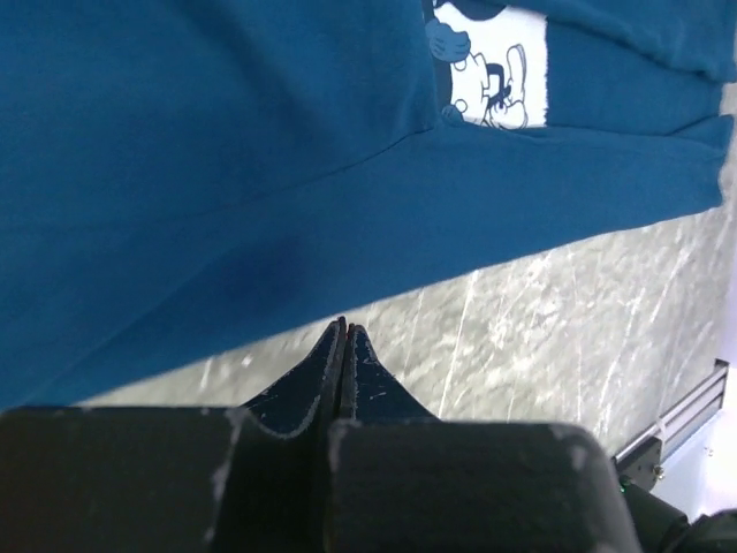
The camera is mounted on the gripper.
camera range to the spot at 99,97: 5.8 inches
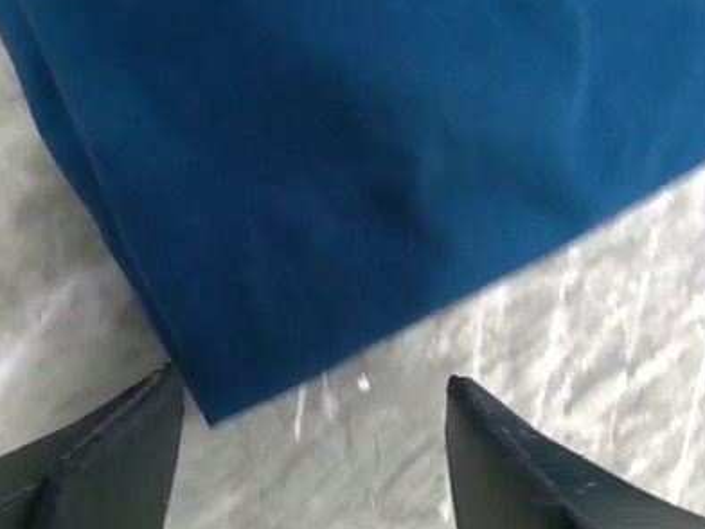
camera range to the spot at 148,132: 5.6 inches
